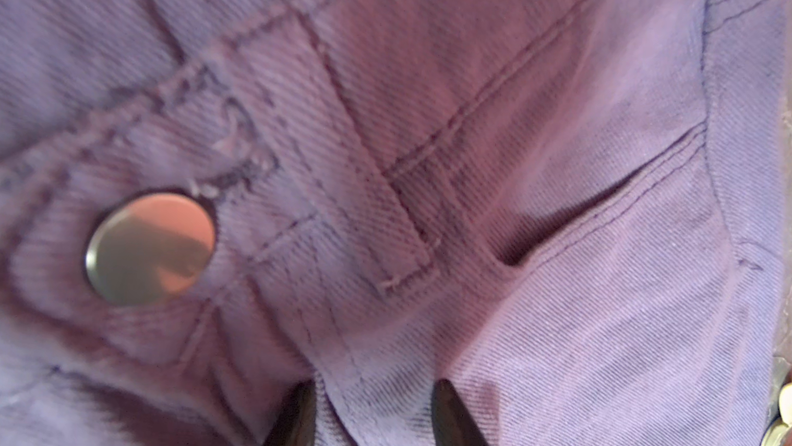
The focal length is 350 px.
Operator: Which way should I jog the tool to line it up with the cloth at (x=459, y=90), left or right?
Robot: right
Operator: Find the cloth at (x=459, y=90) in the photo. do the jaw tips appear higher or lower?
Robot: lower
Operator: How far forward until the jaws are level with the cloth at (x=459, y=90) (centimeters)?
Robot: roughly 2.5 cm
